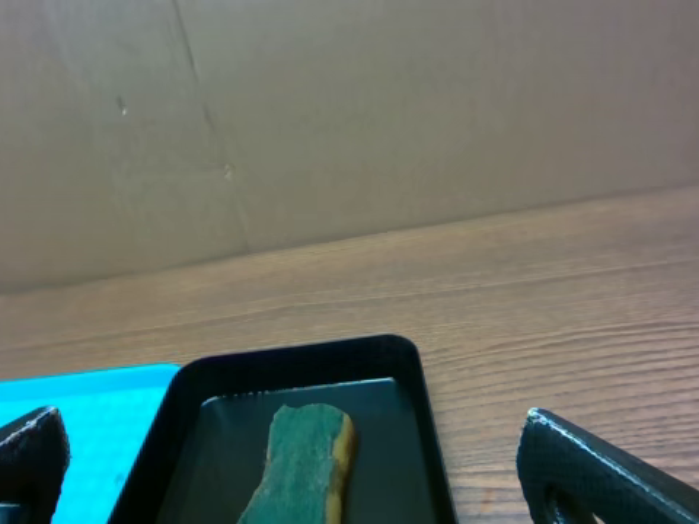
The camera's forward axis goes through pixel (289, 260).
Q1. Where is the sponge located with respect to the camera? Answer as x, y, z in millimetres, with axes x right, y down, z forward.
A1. [14, 108, 298]

